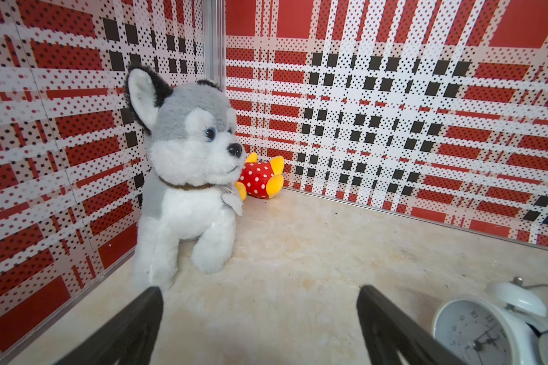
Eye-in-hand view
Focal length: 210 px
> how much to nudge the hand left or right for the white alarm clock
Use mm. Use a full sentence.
With respect to the gripper tips, the lateral displacement of the white alarm clock is 192 mm right.
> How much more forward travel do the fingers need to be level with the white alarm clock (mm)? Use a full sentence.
In the pointing direction, the distance still to close between the jaws and the white alarm clock is 38 mm.
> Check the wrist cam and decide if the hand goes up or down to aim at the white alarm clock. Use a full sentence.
In the camera picture, the jaws need to travel toward the white alarm clock by going down.
